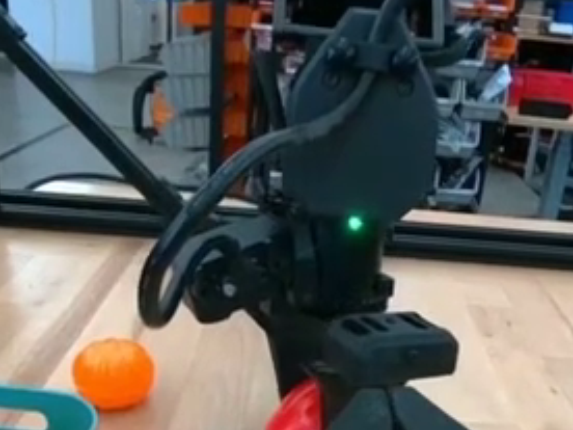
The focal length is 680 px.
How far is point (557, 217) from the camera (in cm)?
270.8
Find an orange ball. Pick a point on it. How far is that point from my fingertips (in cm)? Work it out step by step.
Where the fingertips would meet: pixel (382, 416), depth ≈ 10.9 cm
Orange ball: pixel (115, 362), depth ≈ 43.3 cm
Ahead = object depth − fingertip depth = 43.3 − 10.9 = 32.4 cm
Right of the fingertips ≈ -14.1 cm
Down from the fingertips ≈ 2.1 cm
Distance = √(ahead² + right² + down²) = √(32.4² + (-14.1)² + 2.1²) = 35.4 cm
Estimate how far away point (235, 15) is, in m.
2.364
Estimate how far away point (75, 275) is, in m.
0.625
